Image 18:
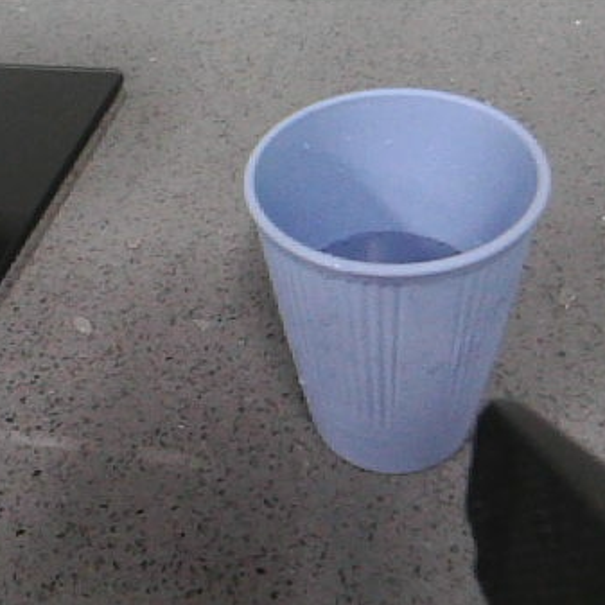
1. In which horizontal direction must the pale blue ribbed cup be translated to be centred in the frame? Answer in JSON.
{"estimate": "left"}
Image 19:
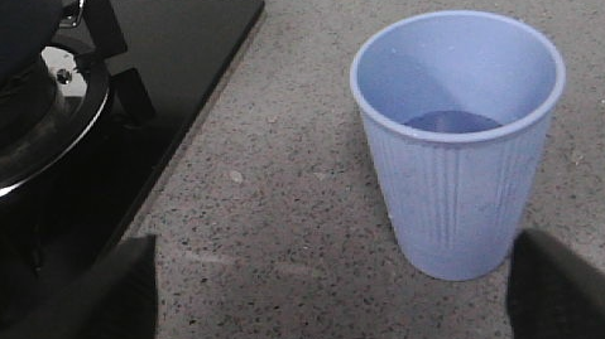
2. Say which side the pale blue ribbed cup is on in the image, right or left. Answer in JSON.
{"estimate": "right"}
